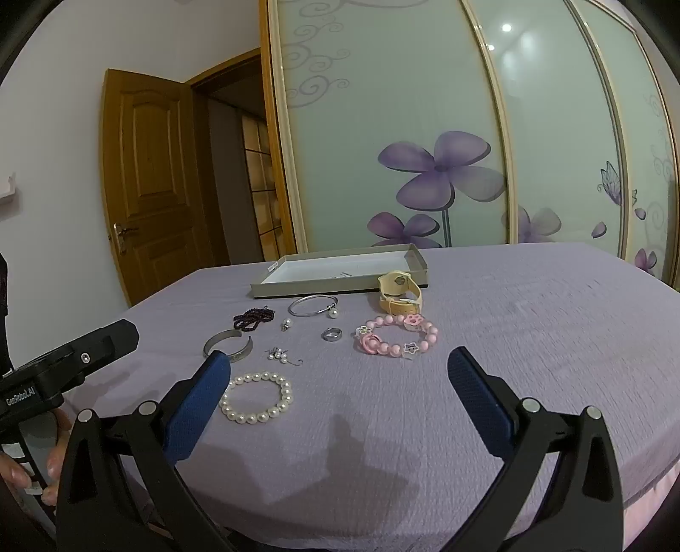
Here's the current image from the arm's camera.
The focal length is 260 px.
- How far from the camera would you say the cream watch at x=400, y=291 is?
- 37.4 cm
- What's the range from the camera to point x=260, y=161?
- 295.2 cm
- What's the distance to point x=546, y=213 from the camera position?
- 81.6 cm
